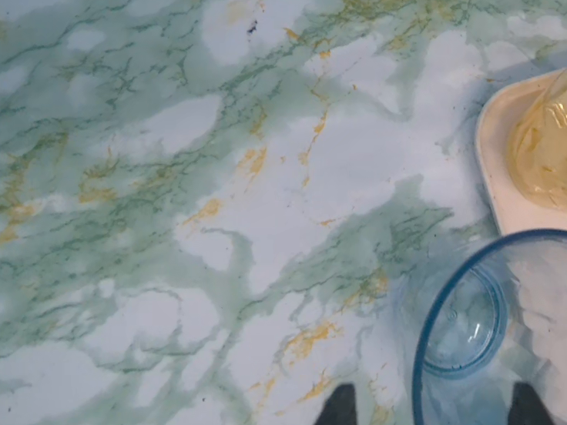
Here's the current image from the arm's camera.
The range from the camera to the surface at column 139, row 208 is 29.9 cm.
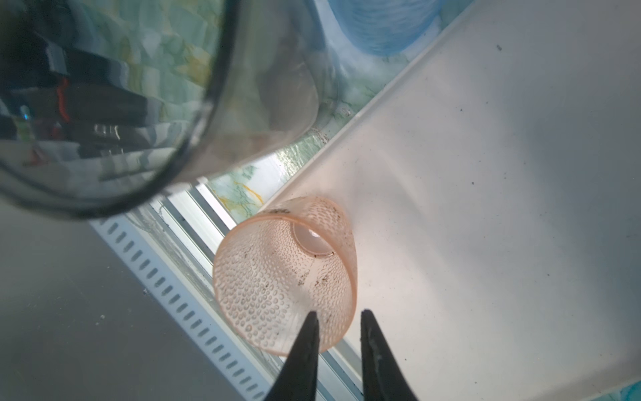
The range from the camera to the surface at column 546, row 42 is 13.6 cm.
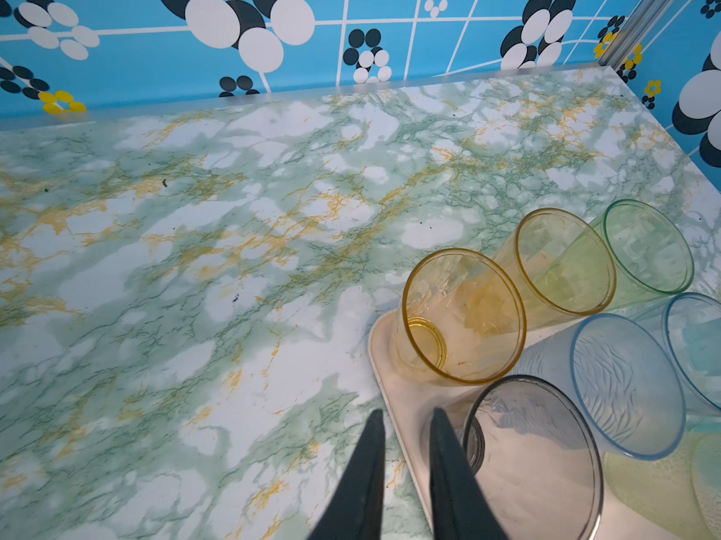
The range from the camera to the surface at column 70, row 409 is 28.4 cm.
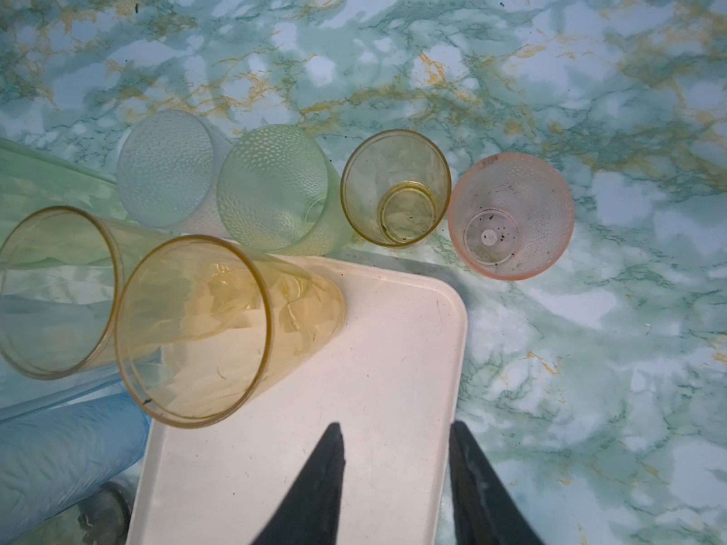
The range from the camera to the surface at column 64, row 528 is 33.1 cm.
